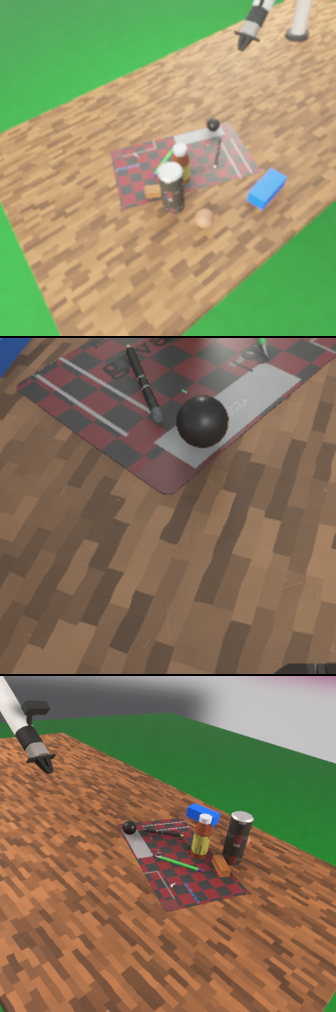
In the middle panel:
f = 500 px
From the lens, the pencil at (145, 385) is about 42.4 centimeters away.
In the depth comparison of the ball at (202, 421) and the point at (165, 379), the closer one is the ball at (202, 421).
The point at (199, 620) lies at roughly 29.2 centimeters from the camera.
